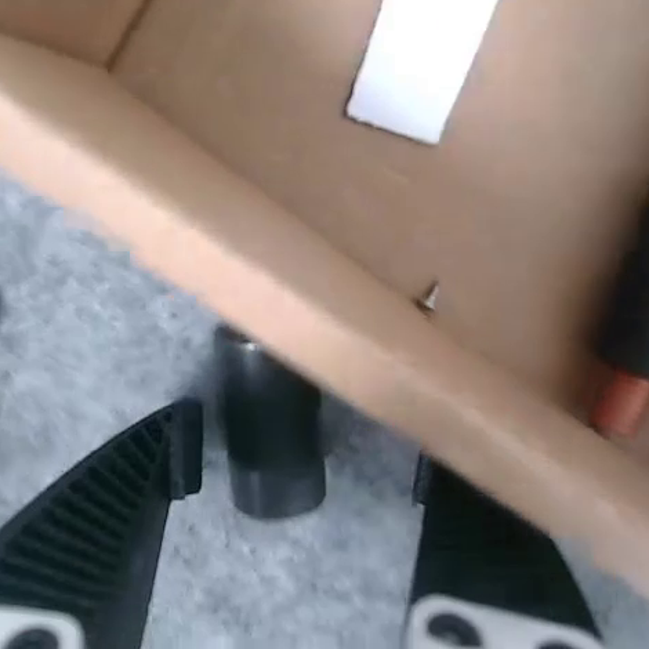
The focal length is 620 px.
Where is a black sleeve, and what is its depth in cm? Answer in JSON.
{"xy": [267, 420], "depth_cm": 10.8}
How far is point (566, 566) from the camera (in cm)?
8.0
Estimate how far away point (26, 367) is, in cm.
12.1
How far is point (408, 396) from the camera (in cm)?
5.2
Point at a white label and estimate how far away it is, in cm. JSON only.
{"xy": [420, 50], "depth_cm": 10.5}
